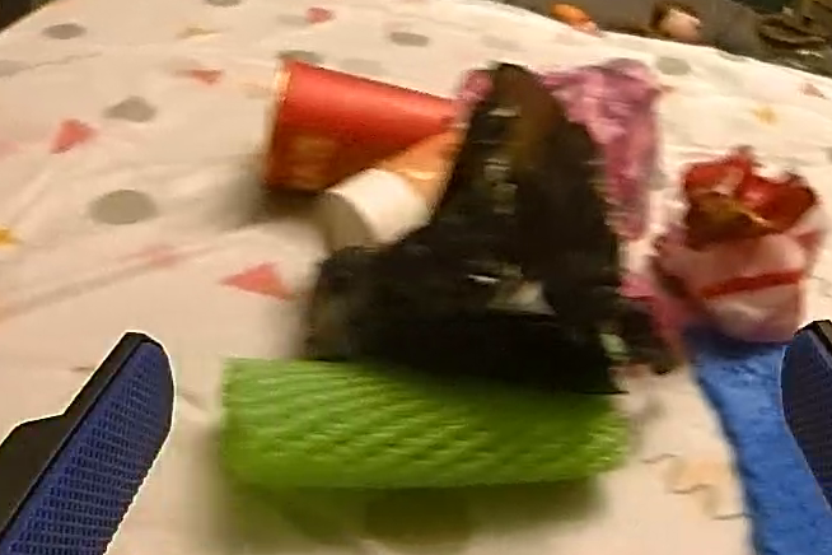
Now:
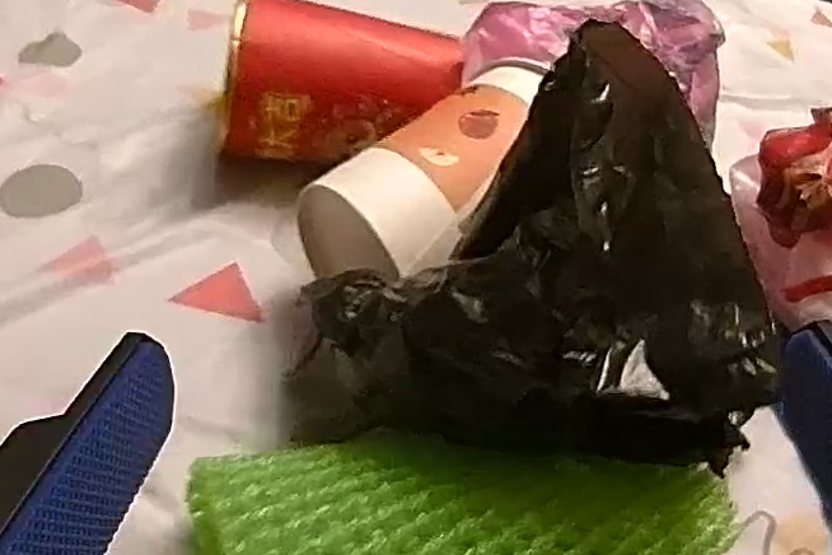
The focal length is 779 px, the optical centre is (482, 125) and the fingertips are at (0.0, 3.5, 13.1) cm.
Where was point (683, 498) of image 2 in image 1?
[584, 416]
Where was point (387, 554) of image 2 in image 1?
[355, 433]
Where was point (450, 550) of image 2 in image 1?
[402, 436]
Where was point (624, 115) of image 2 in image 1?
[527, 127]
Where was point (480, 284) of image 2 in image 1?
[421, 238]
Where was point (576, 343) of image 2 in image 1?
[482, 270]
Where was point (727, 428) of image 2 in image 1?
[605, 347]
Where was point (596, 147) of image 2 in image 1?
[501, 146]
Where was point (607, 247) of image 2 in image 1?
[506, 211]
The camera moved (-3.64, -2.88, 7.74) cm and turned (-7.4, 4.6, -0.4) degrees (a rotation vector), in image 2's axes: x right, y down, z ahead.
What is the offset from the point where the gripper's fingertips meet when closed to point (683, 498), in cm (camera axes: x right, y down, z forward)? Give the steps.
Same point in image 1: (584, 416)
Lens distortion: too large to triangulate
Estimated depth ≈ 16.9 cm
Right of the camera ≈ 4.9 cm
Down from the camera ≈ 9.1 cm
From the fingertips = (right, down, depth) - fingertips = (4.9, 9.1, 16.9) - (0.0, 3.5, 13.1) = (4.9, 5.6, 3.8) cm
Between the fingers? no
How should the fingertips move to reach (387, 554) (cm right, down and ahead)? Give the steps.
Same point in image 1: (355, 433)
Lens distortion: too large to triangulate
Estimated depth ≈ 13.5 cm
Right of the camera ≈ -1.9 cm
Down from the camera ≈ 8.4 cm
From the fingertips = (right, down, depth) - fingertips = (-1.9, 8.4, 13.5) - (0.0, 3.5, 13.1) = (-1.9, 4.9, 0.4) cm
Between the fingers? no
